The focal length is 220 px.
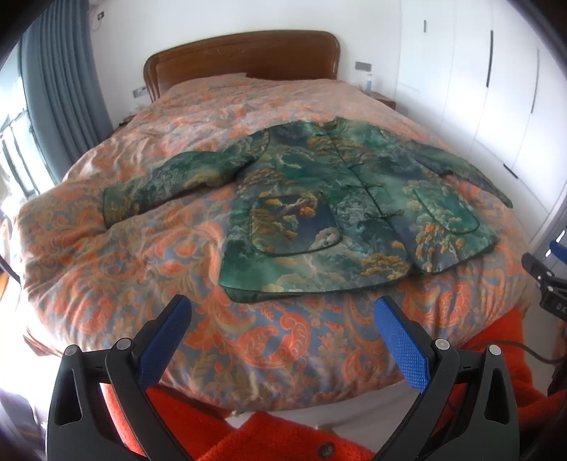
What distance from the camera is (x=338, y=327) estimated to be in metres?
0.23

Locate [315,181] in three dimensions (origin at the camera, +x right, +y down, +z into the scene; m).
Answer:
(0.064, -0.098, 0.396)

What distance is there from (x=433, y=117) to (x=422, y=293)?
1.98 m

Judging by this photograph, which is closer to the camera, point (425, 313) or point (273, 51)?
point (425, 313)

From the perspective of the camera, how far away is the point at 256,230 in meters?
0.30

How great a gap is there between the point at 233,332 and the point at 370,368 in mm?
171

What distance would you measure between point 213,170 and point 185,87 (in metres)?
1.30

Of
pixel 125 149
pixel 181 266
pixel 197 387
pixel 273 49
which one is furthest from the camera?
pixel 273 49

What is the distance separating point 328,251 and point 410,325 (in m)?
0.19

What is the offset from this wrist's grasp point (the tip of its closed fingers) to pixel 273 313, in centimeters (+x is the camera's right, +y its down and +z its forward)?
(-0.9, 5.9, 11.2)

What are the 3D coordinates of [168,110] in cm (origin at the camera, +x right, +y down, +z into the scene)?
(-67.9, -73.3, 102.3)

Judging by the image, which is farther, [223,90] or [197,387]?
[223,90]

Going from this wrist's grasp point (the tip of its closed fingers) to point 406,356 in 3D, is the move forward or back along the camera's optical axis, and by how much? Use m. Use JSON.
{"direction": "back", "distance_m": 0.060}

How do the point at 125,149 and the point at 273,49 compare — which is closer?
the point at 125,149

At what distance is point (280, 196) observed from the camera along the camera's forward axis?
1.161 feet

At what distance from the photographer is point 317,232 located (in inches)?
11.53

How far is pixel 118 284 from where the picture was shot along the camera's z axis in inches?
10.07

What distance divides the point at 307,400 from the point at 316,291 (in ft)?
0.46

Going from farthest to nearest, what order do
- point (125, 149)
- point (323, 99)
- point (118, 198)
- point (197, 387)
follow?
point (323, 99) → point (125, 149) → point (118, 198) → point (197, 387)

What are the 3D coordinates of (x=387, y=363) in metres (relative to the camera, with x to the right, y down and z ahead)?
(0.130, 0.159, 0.209)

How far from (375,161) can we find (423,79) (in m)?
1.90

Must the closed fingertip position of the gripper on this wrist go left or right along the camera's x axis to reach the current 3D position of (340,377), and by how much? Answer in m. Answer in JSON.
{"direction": "right", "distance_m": 0.069}

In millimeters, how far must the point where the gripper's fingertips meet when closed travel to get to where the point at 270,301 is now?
130

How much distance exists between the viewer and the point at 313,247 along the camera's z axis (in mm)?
273

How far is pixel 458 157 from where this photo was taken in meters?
0.47

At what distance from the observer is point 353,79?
164.1cm

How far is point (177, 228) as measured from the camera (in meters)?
0.35
